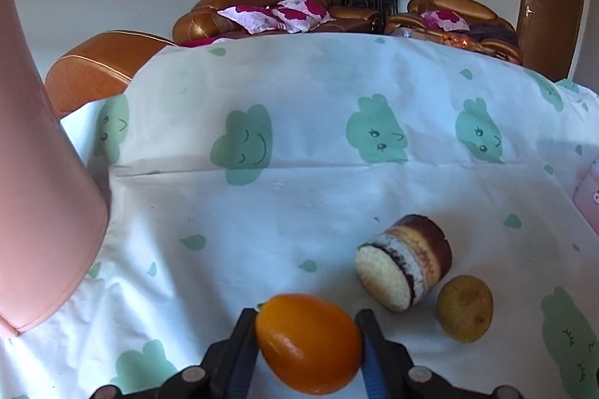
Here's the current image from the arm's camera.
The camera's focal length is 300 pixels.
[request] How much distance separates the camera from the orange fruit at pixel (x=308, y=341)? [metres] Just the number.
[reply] 0.092
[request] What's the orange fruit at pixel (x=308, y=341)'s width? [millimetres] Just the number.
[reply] 35
